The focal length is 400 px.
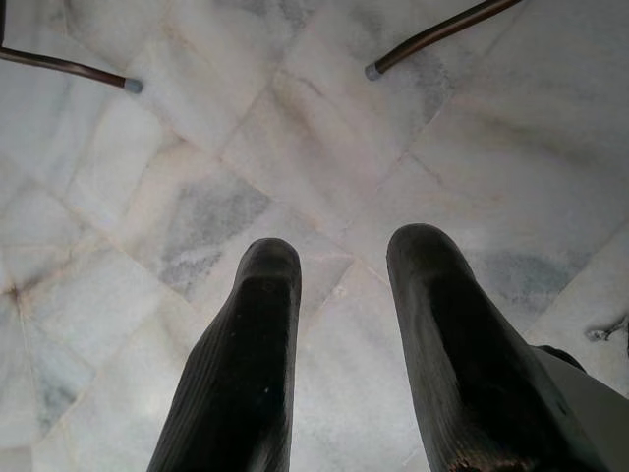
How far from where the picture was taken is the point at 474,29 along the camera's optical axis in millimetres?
624

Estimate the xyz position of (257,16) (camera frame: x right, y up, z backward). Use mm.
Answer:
(-107, 395, -713)

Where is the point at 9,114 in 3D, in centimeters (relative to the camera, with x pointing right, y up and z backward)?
(-66.3, 26.3, -85.6)

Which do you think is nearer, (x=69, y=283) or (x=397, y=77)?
(x=397, y=77)

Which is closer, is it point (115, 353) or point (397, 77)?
point (397, 77)

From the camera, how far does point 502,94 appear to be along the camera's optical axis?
613mm

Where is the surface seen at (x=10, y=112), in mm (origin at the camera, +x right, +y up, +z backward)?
(-661, 267, -855)

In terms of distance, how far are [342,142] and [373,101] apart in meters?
0.083

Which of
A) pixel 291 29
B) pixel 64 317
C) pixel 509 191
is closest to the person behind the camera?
pixel 509 191

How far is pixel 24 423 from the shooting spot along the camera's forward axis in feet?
2.645

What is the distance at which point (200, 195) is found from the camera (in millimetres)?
724

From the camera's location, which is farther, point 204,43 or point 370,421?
point 204,43

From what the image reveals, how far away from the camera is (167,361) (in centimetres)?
73.0

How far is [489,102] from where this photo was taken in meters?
0.617

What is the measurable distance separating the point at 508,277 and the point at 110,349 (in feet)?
2.358

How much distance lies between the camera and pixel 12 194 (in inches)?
33.12

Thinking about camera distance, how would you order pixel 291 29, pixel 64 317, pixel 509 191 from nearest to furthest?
pixel 509 191 → pixel 291 29 → pixel 64 317

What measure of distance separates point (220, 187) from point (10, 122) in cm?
53.0

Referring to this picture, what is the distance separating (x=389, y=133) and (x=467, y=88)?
0.136m

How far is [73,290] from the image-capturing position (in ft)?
2.583

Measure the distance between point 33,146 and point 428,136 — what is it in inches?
31.42

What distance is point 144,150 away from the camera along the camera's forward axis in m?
0.759

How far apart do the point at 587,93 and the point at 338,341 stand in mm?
534
